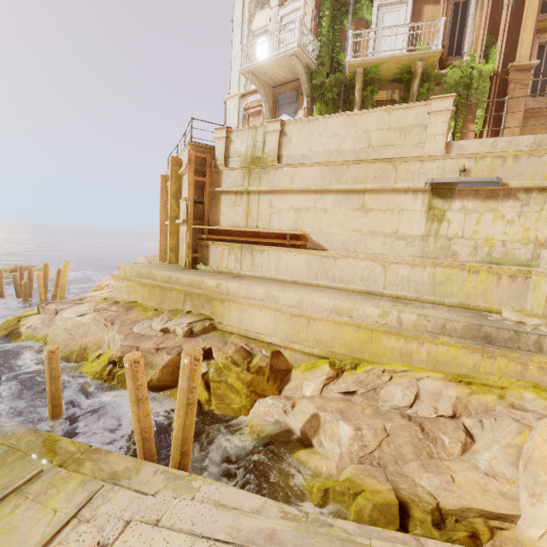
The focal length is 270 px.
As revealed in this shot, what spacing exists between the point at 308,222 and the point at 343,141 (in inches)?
110

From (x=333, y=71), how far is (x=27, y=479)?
1726cm

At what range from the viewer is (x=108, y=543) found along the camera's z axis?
3.62 m

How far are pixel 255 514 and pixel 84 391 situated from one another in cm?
670

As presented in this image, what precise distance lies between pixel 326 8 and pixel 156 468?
60.5ft

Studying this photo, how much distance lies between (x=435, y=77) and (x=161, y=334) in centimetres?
1510

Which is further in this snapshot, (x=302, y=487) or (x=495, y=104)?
(x=495, y=104)

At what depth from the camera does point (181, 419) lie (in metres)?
4.98

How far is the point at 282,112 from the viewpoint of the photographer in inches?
588

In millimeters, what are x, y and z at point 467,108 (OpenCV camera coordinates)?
(8337, -7091, 11727)

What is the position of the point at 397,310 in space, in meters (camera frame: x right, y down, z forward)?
(3.03, 0.91, 6.66)

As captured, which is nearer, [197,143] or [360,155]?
[360,155]

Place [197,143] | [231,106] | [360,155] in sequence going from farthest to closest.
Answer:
[231,106]
[197,143]
[360,155]

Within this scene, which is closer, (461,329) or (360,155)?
(461,329)

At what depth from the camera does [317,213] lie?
9.38 meters

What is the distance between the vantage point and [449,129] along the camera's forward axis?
1214cm

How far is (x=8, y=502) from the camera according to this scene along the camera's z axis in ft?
13.7

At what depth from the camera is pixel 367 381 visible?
20.5 ft

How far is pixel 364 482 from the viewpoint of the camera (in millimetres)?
4637

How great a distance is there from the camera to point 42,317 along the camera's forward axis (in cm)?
1067

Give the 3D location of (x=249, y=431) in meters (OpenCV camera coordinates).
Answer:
(-0.55, 3.71, 6.44)

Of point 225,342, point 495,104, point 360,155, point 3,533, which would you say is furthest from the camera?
point 495,104

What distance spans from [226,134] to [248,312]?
7190 mm
